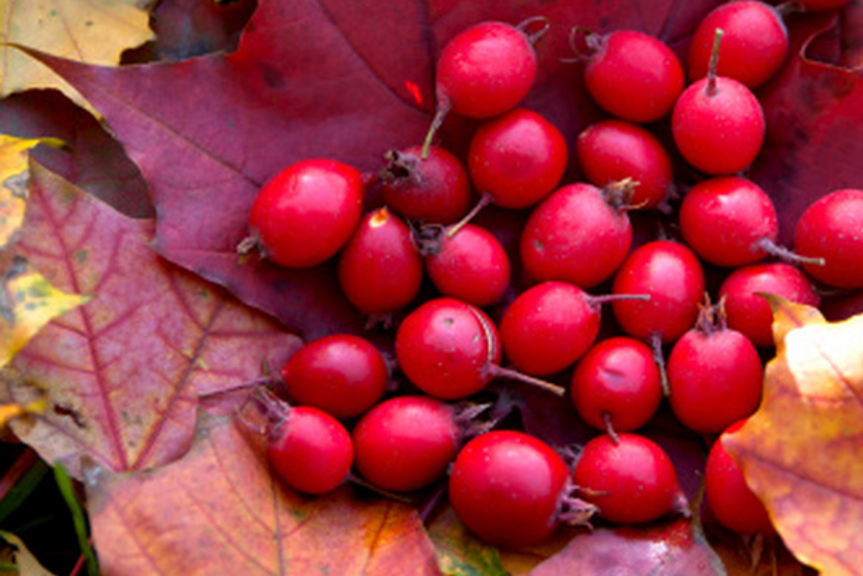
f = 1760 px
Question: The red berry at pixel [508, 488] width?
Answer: ~14mm

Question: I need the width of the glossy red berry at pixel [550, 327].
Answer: ~11mm

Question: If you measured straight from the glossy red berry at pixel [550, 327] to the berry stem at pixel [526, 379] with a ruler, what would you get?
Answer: ~7mm

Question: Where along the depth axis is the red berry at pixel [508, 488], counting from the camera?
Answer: ~207mm

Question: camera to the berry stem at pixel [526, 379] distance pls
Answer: ~214mm

